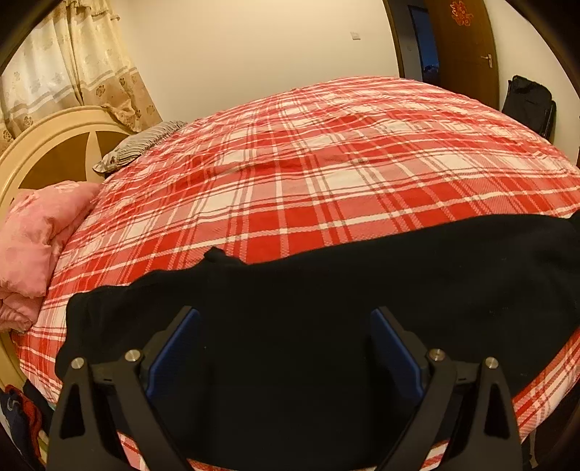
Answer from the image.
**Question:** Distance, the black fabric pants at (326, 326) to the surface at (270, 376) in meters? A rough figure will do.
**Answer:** approx. 0.05 m

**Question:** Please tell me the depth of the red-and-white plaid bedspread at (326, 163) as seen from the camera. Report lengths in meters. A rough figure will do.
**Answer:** approx. 0.30 m

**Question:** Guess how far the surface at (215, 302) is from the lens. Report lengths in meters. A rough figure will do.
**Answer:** approx. 0.16 m

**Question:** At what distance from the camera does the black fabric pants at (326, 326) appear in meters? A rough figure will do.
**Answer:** approx. 0.13 m

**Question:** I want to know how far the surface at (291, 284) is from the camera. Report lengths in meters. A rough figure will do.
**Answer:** approx. 0.15 m

